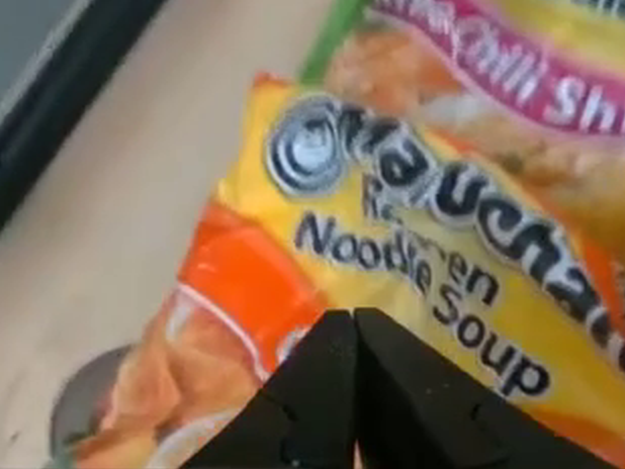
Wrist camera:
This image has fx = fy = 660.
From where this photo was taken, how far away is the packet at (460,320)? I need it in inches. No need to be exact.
5 inches.
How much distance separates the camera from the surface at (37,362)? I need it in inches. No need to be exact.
10 inches.
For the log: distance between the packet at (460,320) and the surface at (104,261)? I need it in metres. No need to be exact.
0.18 metres.
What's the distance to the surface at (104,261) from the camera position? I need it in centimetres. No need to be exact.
26 centimetres.
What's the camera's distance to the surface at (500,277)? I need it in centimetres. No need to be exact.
12 centimetres.
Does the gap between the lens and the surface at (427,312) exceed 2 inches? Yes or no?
Yes.
